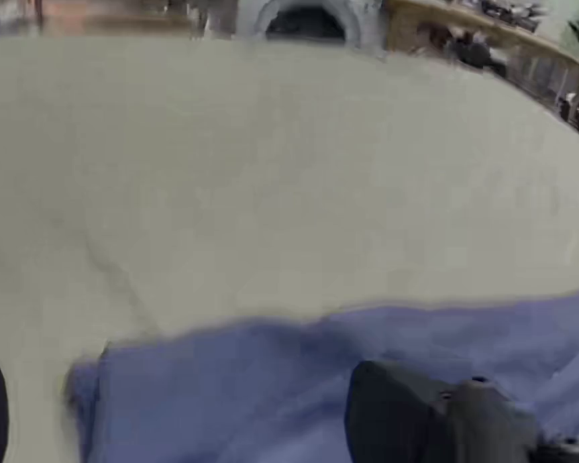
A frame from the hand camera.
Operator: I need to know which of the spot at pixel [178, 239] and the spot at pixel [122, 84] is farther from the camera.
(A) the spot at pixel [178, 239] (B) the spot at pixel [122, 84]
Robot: B
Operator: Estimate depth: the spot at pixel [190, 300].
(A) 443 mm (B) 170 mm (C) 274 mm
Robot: C
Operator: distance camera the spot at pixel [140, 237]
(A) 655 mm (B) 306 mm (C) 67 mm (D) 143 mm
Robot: B
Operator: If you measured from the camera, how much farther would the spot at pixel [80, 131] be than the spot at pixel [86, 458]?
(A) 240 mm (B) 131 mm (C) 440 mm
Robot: A
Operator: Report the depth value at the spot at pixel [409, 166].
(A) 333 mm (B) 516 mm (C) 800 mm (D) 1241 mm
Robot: B
